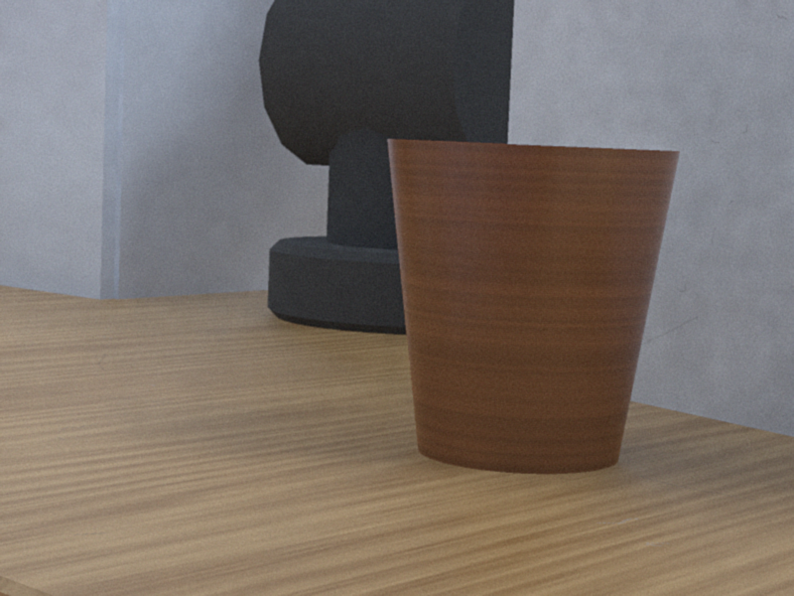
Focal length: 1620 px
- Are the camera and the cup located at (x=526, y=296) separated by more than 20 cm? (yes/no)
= Yes
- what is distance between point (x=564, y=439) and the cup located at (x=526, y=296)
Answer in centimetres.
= 3.9
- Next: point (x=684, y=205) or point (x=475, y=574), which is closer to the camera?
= point (x=475, y=574)
